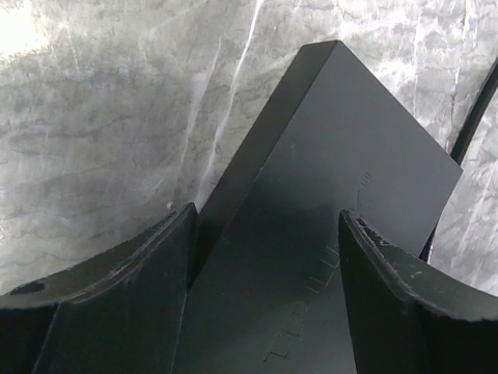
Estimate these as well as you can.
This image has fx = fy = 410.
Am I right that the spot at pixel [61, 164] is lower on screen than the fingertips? no
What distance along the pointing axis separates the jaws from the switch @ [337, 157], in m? approx. 0.022 m
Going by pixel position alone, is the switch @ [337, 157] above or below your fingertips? above
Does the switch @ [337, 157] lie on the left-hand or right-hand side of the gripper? right
